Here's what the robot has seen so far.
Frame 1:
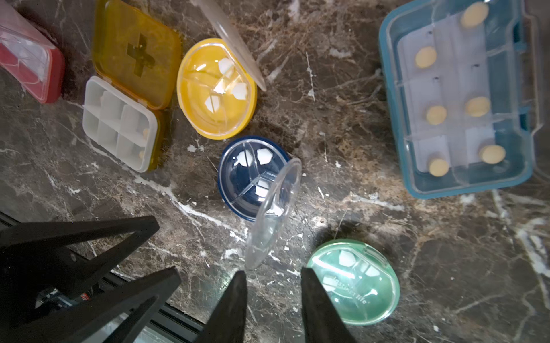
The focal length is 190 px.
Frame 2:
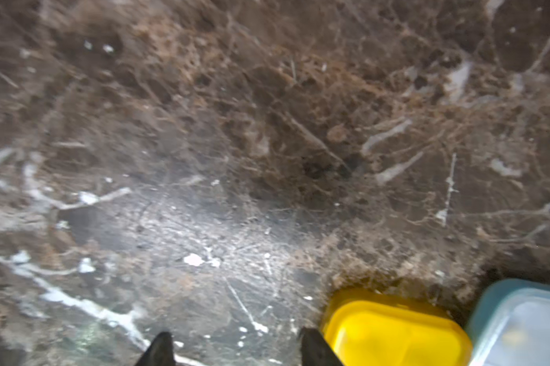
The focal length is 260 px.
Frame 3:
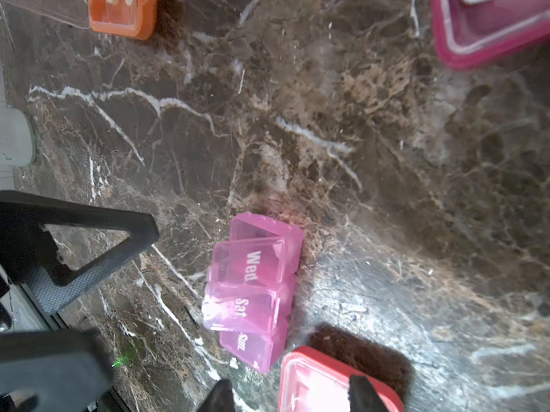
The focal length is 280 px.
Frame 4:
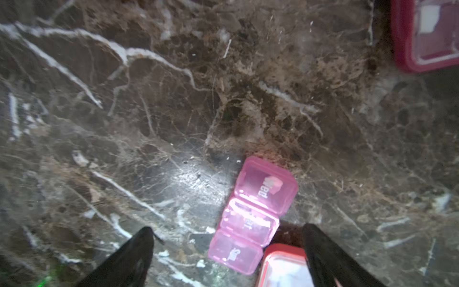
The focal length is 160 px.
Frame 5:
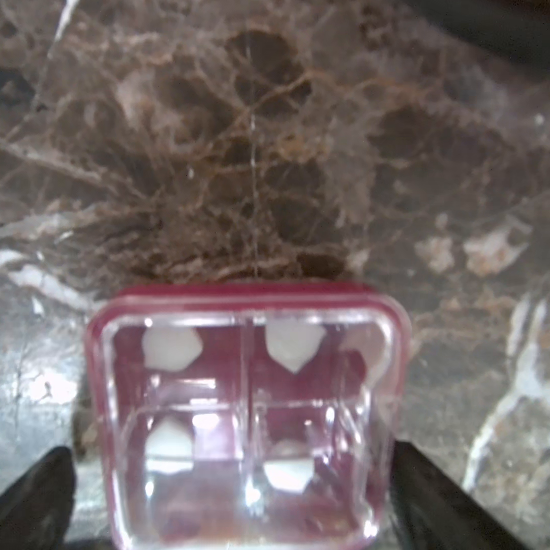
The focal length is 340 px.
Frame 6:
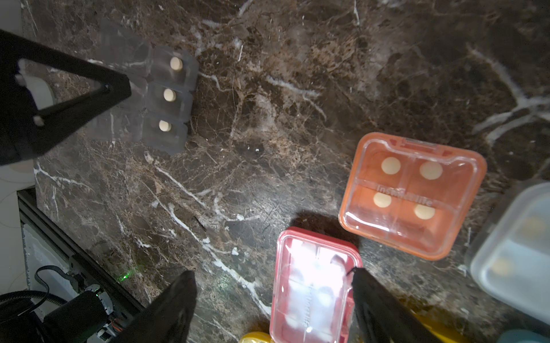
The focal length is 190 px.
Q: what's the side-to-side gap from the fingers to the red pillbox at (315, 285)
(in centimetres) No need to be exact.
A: 3 right
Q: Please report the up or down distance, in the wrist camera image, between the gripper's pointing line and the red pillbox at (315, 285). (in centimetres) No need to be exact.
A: 6 down
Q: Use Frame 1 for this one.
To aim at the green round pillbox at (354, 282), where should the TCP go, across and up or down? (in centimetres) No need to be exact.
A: 7 right, then 7 down
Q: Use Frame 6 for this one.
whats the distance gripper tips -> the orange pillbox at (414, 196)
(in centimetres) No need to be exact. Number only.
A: 10
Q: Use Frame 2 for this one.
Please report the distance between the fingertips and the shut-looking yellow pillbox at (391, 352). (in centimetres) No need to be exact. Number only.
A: 9
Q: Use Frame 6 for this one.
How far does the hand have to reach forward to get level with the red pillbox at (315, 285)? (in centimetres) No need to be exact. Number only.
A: 4
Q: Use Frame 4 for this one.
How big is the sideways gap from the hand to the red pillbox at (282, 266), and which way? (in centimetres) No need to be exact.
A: 4 right
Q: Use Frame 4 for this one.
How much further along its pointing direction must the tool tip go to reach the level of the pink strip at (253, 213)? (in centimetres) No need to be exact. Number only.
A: 2
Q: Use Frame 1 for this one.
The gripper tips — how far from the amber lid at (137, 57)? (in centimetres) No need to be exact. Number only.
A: 23
